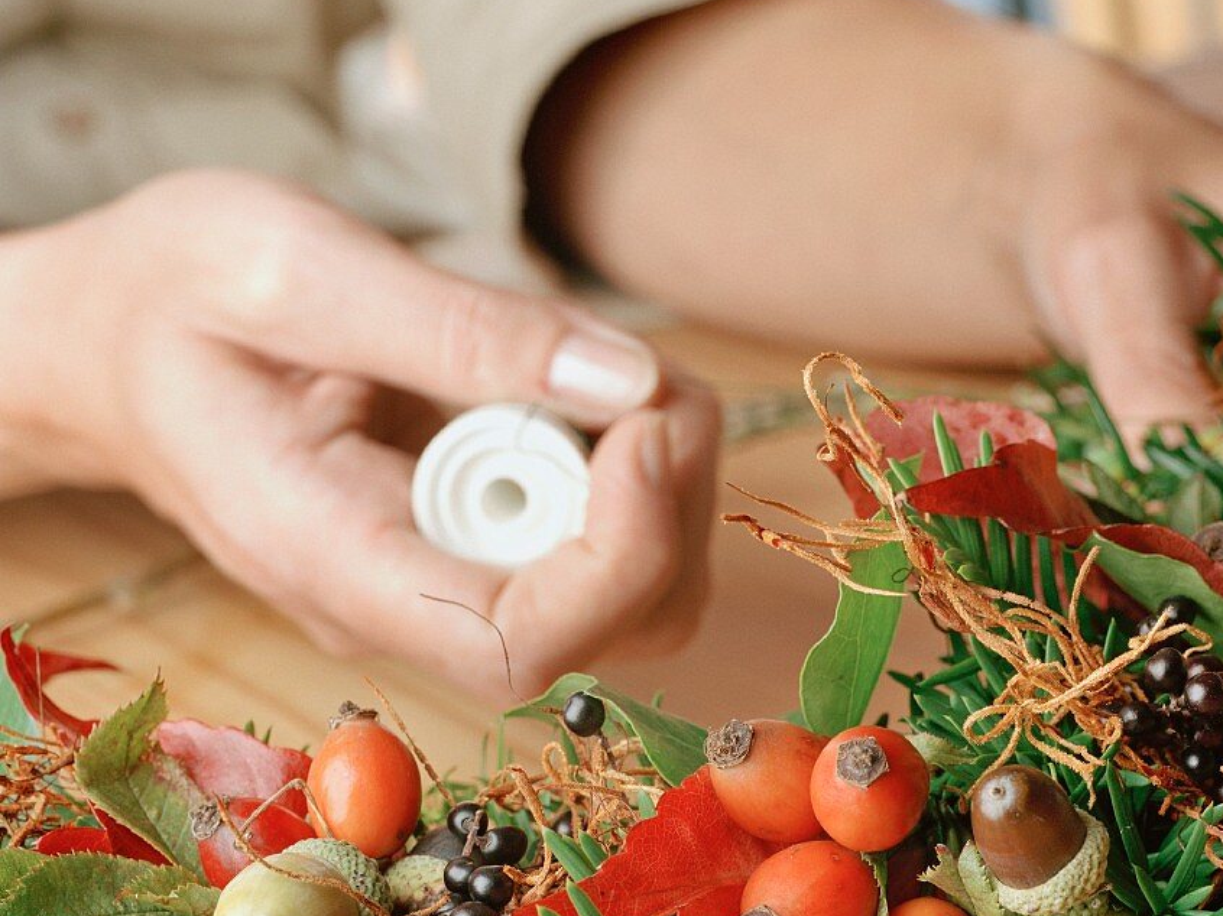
I'd like to know the width of the plastic spool @ column 502, row 486. [mm] Answer: 26
What's the minimum gripper opening that fits around the brown acorn @ column 1025, row 827? [mm] Answer: 14
